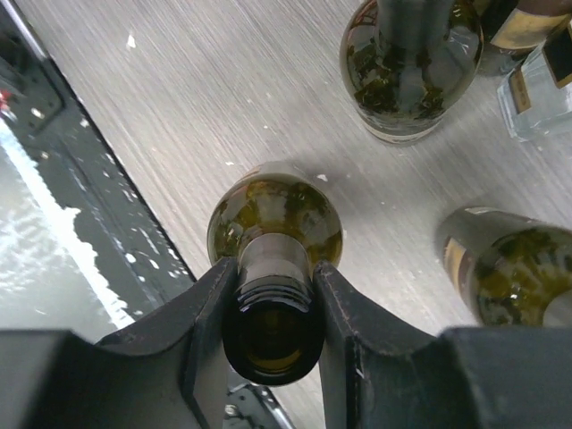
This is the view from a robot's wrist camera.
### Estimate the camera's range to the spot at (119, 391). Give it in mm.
49 mm

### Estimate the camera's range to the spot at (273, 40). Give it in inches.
16.3 in

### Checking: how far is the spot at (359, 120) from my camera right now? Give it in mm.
398 mm

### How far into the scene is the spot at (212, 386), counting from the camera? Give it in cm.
9.8 cm

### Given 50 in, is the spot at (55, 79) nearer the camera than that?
Yes

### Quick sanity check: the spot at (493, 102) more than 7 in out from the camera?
Yes

